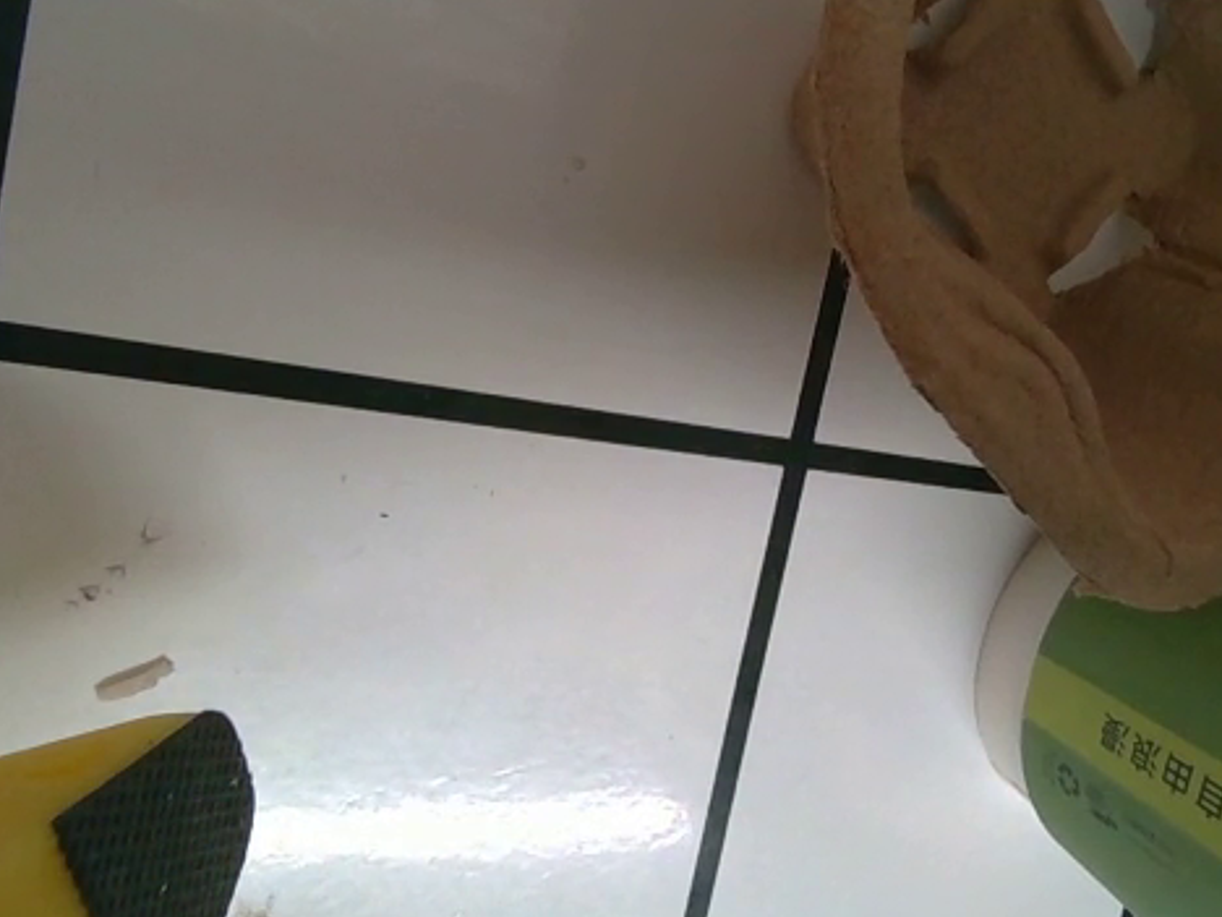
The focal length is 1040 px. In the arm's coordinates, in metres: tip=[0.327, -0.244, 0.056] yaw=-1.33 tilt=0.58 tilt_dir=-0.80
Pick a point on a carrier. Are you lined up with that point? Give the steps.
Carrier: at (1155, 150)
Spot straight below the gripper: (562, 595)
Offset right in the image ≈ 0.100 m
Offset up in the image ≈ 0.059 m
Image right, in the arm's axes = (cos(yaw), sin(yaw)) = (cos(-1.33), sin(-1.33)) = (0.238, -0.971)
Image up, in the arm's axes = (-sin(yaw), cos(yaw)) = (0.971, 0.238)
Move = offset right × image right + offset up × image up = 0.100 × (0.238, -0.971) + 0.059 × (0.971, 0.238) = (0.081, -0.083) m
Goal = tip + move = (0.327, -0.244) + (0.081, -0.083) = (0.408, -0.327) m
Distance to move = √(0.081² + (-0.083)²) = 0.116 m
Lined up (within 0.02 m)? 0.116 ≥ 0.02, so no
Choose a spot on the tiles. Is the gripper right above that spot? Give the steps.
Tiles: at (374, 71)
Spot straight below the gripper: (562, 595)
Offset right in the image ≈ -0.020 m
Offset up in the image ≈ 0.065 m
Image right, in the arm's axes = (cos(yaw), sin(yaw)) = (cos(-1.33), sin(-1.33)) = (0.238, -0.971)
Image up, in the arm's axes = (-sin(yaw), cos(yaw)) = (0.971, 0.238)
Move = offset right × image right + offset up × image up = -0.020 × (0.238, -0.971) + 0.065 × (0.971, 0.238) = (0.058, 0.035) m
Goal = tip + move = (0.327, -0.244) + (0.058, 0.035) = (0.385, -0.209) m
Distance to move = √(0.058² + 0.035²) = 0.068 m
Lined up (within 0.02 m)? 0.068 ≥ 0.02, so no
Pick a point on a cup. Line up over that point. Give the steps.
Cup: at (1155, 727)
Spot straight below the gripper: (562, 595)
Offset right in the image ≈ 0.068 m
Offset up in the image ≈ -0.019 m
Image right, in the arm's axes = (cos(yaw), sin(yaw)) = (cos(-1.33), sin(-1.33)) = (0.238, -0.971)
Image up, in the arm's axes = (-sin(yaw), cos(yaw)) = (0.971, 0.238)
Move = offset right × image right + offset up × image up = 0.068 × (0.238, -0.971) + (-0.019) × (0.971, 0.238) = (-0.002, -0.071) m
Goal = tip + move = (0.327, -0.244) + (-0.002, -0.071) = (0.325, -0.315) m
Distance to move = √((-0.002)² + (-0.071)²) = 0.071 m
Lined up already (within 0.02 m)? 0.071 ≥ 0.02, so no
